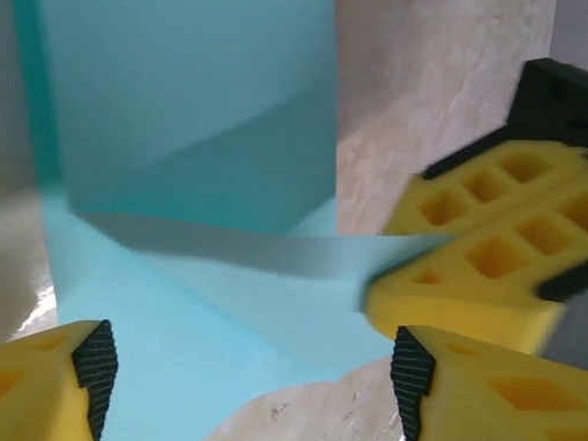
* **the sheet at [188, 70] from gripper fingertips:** 69 millimetres
